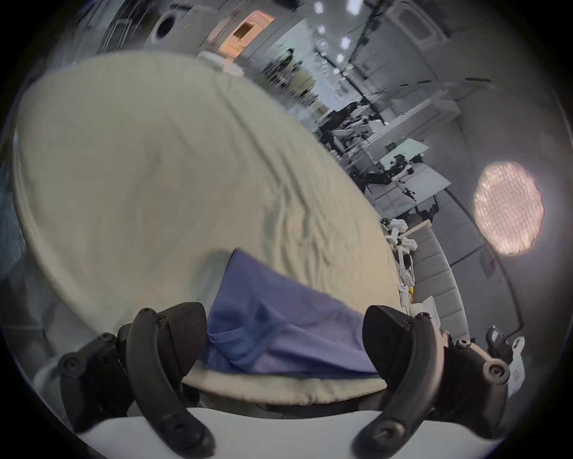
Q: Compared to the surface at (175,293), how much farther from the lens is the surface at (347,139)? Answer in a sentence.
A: Along the viewing axis, the surface at (347,139) lies beyond the surface at (175,293) by 3553 millimetres.
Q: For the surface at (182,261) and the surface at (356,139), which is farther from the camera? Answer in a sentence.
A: Comparing the surface at (356,139) and the surface at (182,261), the more distant object is the surface at (356,139).
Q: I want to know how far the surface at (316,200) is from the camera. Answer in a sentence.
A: From the viewpoint of this photo, the surface at (316,200) is 420 millimetres away.
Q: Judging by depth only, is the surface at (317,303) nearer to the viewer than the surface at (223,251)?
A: no
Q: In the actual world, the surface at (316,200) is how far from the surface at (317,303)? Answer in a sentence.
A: The surface at (316,200) and the surface at (317,303) are 267 millimetres apart.
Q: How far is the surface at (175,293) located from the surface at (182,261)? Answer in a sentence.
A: In the real scene, the surface at (175,293) and the surface at (182,261) are separated by 32 millimetres, point to point.
